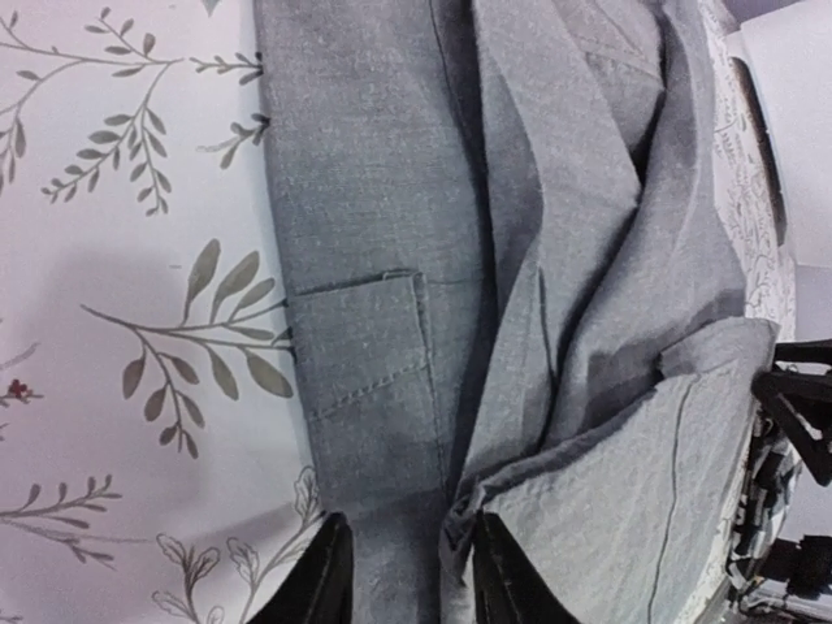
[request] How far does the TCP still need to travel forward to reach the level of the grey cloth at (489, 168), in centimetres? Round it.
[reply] 5 cm
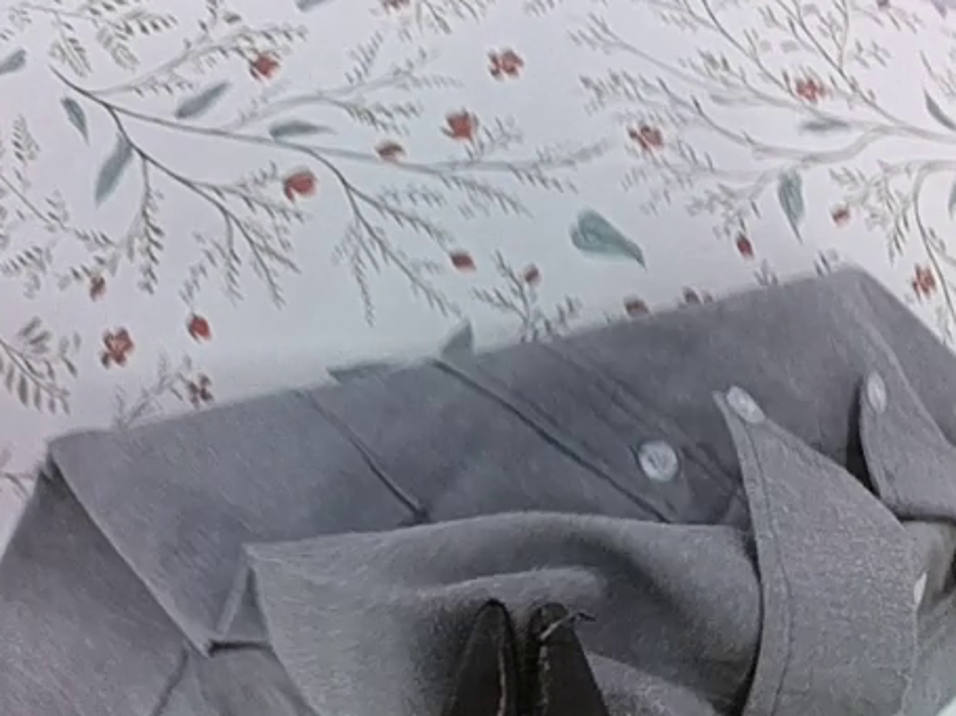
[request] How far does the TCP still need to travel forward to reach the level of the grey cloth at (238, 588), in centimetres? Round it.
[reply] 9 cm
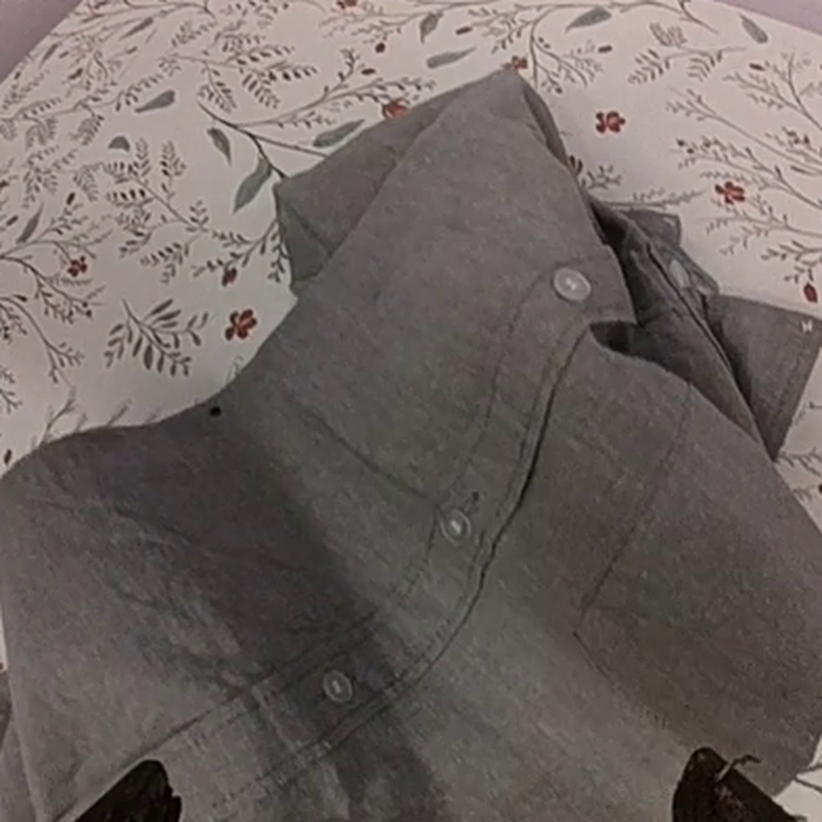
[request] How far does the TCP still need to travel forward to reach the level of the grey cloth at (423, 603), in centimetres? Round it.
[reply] 14 cm
